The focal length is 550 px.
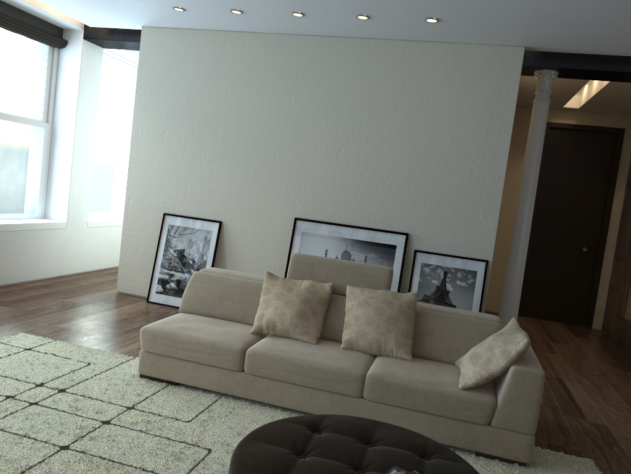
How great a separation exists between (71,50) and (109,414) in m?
5.09

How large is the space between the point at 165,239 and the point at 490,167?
11.4 ft

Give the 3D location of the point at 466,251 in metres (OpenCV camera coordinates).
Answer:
(1.45, 0.14, 5.27)

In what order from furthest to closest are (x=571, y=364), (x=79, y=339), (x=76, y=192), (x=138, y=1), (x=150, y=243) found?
(x=76, y=192)
(x=150, y=243)
(x=571, y=364)
(x=138, y=1)
(x=79, y=339)

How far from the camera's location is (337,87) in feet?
18.1

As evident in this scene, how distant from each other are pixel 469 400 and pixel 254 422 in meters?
1.27

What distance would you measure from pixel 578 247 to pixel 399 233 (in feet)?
12.4

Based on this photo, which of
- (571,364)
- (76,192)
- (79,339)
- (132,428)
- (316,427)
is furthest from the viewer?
(76,192)

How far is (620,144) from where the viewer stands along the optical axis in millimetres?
7497

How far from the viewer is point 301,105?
562 centimetres

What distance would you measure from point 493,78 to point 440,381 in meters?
3.12

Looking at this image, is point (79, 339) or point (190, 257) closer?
point (79, 339)

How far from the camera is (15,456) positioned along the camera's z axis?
8.46ft

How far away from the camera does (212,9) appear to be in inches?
202

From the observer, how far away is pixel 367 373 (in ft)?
11.1

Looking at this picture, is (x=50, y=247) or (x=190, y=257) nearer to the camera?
(x=190, y=257)

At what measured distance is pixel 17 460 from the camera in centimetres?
254

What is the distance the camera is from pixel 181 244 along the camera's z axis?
597 centimetres

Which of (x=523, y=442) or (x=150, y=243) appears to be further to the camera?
(x=150, y=243)

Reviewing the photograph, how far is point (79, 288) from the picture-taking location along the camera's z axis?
624cm

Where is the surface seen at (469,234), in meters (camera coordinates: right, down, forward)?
(1.48, -0.02, 5.26)

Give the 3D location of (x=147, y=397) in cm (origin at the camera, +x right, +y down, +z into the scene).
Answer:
(-105, 101, 343)

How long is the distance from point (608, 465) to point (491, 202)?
8.30 feet
